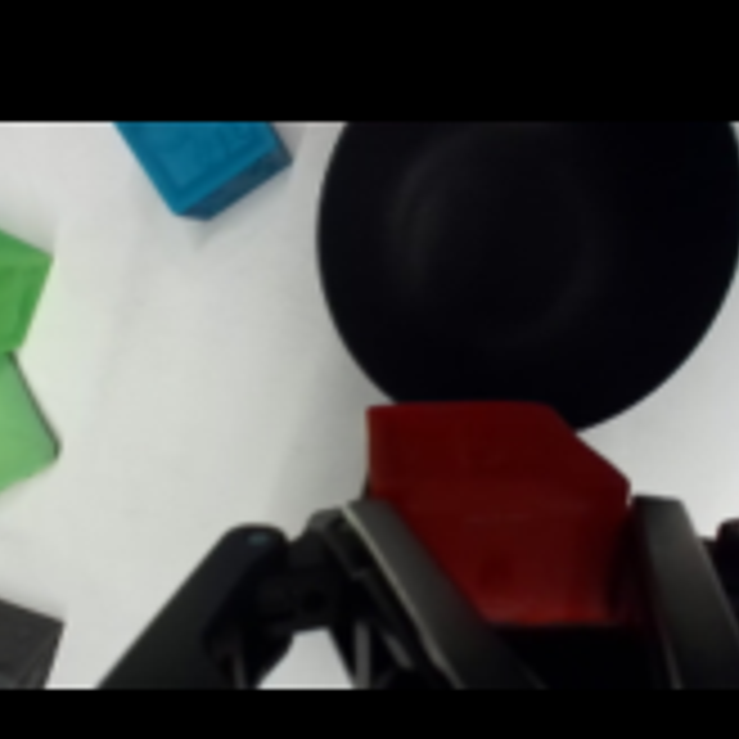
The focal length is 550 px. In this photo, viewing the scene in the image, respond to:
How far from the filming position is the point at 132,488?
319mm

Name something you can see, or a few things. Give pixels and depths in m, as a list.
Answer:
- bowl (529, 263): 0.295 m
- blue cube (205, 164): 0.240 m

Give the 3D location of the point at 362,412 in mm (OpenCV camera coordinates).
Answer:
(-4, 25, 311)

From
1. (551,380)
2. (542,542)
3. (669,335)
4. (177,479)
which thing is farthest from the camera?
(177,479)

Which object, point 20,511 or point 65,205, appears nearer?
point 65,205

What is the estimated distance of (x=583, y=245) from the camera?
0.293m

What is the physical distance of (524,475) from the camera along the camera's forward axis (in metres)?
0.123

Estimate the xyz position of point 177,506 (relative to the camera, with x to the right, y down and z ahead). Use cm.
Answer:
(-11.6, 8.3, 32.1)

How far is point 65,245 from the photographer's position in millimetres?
295

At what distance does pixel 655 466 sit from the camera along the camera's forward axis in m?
0.318

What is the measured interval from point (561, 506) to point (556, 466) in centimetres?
1.5

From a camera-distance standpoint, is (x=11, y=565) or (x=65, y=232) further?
(x=11, y=565)

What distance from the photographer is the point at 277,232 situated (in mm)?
294

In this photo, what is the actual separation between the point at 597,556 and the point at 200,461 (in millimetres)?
250

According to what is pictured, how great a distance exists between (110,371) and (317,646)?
0.213 meters

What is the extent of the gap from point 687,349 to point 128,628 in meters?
0.355

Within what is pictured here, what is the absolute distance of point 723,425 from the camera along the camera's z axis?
31.4 cm

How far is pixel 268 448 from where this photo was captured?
31.5 cm
